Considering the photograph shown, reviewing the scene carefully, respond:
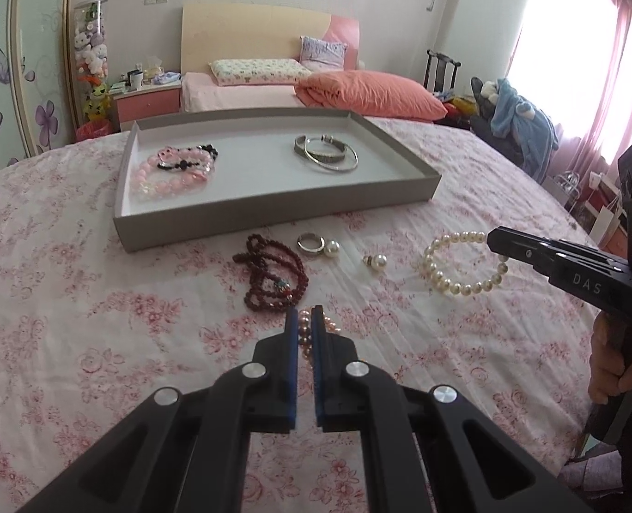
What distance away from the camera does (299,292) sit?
7.50 inches

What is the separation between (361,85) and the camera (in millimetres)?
1138

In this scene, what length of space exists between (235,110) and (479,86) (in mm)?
2235

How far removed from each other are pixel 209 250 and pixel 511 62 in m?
2.997

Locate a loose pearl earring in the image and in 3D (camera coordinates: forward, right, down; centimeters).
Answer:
(377,262), at (22.0, 4.8, 0.5)

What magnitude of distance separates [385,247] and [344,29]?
2.483m

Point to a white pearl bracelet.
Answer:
(463,265)

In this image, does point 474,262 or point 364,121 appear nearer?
point 474,262

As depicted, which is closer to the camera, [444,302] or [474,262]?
[444,302]

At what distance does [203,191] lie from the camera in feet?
0.820

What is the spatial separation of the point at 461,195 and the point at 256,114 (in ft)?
0.998

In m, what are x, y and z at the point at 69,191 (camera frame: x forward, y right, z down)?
(0.217, -0.271, -0.069)

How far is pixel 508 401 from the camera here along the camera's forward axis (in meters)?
0.154

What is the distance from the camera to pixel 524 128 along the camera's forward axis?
141.0cm

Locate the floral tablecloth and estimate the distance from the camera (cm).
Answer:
(75, 314), 13.9 cm

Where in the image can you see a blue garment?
(520,129)

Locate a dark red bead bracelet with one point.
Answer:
(273,279)

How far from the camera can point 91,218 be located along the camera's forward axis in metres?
0.199

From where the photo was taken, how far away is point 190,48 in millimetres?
1450

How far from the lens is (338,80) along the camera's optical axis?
1137 mm

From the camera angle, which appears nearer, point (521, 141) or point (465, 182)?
point (465, 182)

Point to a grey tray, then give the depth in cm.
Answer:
(269, 203), 21.4 cm

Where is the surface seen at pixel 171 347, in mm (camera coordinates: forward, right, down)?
(147, -86, 55)
